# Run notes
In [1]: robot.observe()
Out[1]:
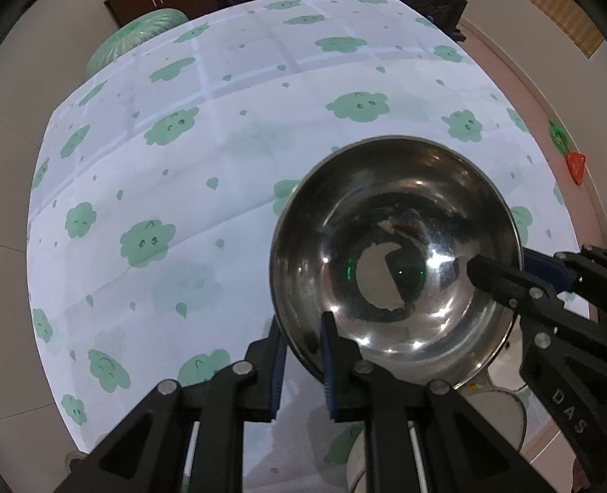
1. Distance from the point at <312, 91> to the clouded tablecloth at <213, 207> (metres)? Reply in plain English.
0.160 m
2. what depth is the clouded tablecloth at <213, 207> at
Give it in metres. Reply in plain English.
The camera is 0.203 m from the clouded tablecloth at <213, 207>.
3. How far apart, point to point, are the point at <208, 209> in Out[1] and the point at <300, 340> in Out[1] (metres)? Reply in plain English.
I'd say 0.147 m.
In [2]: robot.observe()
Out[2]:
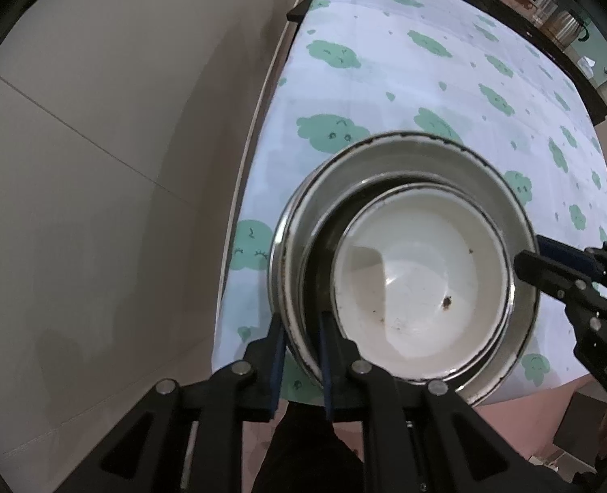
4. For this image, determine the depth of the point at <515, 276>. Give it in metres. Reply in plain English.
Maybe 0.119 m.
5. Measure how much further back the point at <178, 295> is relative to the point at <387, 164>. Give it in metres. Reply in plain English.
Depth difference is 0.435 m.
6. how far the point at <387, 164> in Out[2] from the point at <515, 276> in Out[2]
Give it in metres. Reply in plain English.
It's about 0.113 m.
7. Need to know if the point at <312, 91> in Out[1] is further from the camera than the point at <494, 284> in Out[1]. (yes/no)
Yes
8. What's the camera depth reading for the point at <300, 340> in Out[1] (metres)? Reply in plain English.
That's 0.106 m.
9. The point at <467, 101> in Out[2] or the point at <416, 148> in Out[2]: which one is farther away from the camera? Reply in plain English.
Farther: the point at <467, 101> in Out[2]
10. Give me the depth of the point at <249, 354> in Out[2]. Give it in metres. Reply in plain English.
Its depth is about 0.087 m.
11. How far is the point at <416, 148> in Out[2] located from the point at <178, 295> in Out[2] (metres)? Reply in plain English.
Approximately 0.611 m.
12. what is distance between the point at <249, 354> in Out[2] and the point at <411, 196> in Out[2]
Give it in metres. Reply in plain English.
Best guess: 0.115 m.
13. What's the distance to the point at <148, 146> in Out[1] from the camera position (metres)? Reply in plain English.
I'd estimate 0.219 m.
